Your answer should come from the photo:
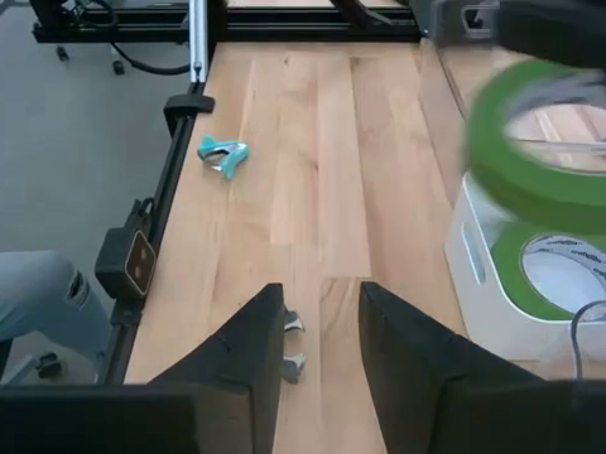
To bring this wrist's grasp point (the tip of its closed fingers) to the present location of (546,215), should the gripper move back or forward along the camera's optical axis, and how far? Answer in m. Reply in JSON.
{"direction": "forward", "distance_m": 0.093}

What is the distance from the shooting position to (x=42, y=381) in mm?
1093

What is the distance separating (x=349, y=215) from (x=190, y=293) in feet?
0.558

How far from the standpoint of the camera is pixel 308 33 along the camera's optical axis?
0.619 m

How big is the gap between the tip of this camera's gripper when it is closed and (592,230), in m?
0.159

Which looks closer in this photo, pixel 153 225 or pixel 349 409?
pixel 349 409

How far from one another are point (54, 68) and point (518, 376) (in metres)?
2.662

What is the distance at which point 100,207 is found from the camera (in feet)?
5.019

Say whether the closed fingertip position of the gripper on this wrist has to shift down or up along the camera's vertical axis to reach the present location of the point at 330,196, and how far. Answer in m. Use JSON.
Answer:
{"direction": "up", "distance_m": 0.051}

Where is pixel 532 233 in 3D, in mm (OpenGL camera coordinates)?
(198, -6, -362)

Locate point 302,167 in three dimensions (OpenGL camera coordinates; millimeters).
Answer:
(-1, 66, -453)

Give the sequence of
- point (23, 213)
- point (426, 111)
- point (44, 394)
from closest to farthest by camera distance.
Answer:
point (44, 394)
point (426, 111)
point (23, 213)

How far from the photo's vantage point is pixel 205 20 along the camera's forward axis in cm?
55.7

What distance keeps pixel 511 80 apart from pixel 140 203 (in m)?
0.312

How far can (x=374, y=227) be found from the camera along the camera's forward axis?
0.402m

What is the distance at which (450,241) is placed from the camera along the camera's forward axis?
1.202 ft

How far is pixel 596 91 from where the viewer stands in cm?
23.7

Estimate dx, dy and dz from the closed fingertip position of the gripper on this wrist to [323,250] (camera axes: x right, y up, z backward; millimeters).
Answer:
(13, -2, -274)

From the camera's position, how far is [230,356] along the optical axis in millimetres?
65

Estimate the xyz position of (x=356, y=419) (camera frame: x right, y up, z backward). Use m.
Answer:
(0.038, -0.138, -0.292)

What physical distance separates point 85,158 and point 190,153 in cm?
148.8

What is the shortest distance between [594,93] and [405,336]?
0.241 metres

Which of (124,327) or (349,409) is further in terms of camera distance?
(124,327)

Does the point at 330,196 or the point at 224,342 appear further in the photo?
the point at 330,196

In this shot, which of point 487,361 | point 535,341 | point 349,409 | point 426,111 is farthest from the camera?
point 426,111

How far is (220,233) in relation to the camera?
393mm

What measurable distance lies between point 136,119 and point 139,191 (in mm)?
476
